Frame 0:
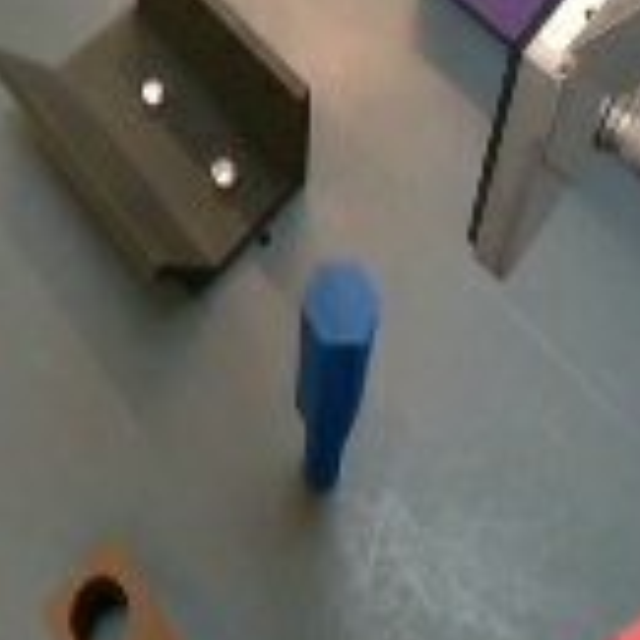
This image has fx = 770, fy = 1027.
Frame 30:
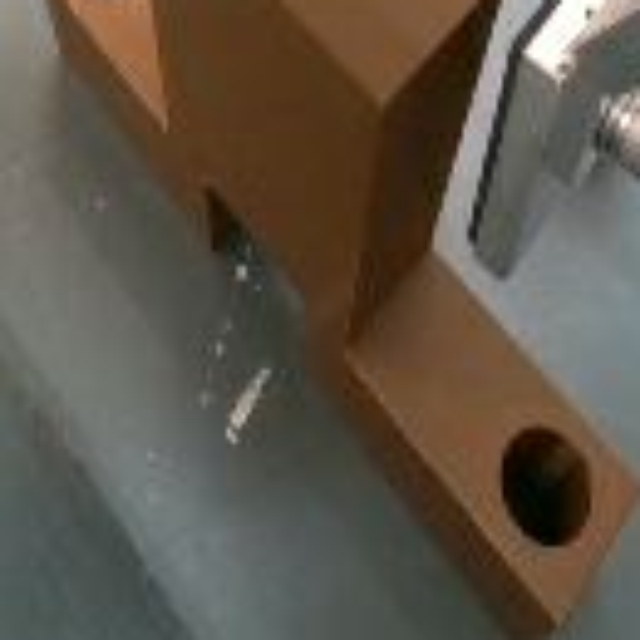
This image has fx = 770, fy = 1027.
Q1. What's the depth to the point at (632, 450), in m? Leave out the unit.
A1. 0.201

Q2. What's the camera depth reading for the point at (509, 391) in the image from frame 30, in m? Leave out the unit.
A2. 0.171

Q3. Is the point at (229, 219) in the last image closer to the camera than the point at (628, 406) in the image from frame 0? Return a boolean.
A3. true

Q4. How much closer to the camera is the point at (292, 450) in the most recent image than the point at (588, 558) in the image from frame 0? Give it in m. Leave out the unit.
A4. 0.102

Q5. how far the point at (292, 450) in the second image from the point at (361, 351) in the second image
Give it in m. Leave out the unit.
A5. 0.034

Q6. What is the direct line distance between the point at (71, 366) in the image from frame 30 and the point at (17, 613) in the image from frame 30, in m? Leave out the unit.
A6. 0.059

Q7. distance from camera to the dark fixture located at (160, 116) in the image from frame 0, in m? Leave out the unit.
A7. 0.356

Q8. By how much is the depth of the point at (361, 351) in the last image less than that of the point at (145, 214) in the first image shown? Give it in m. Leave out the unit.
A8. 0.146

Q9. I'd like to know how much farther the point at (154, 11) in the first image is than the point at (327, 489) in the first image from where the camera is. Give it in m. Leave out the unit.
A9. 0.063

